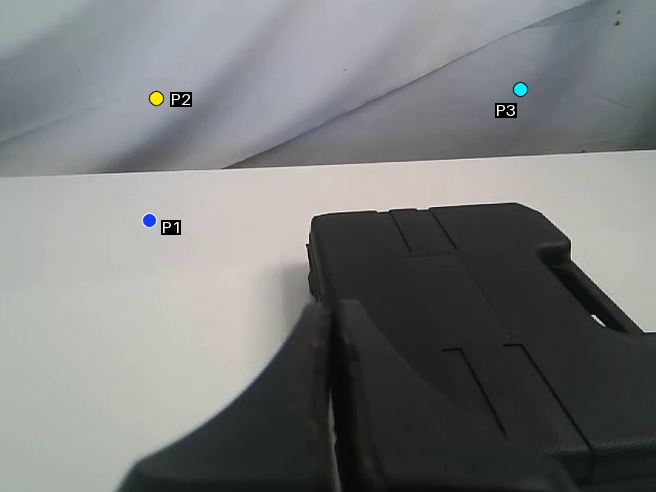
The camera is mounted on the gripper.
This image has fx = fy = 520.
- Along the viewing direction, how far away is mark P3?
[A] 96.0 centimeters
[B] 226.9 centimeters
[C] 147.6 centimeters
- A
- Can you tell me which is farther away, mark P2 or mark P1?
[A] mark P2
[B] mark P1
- A
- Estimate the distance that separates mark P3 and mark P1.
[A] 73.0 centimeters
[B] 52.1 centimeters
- A
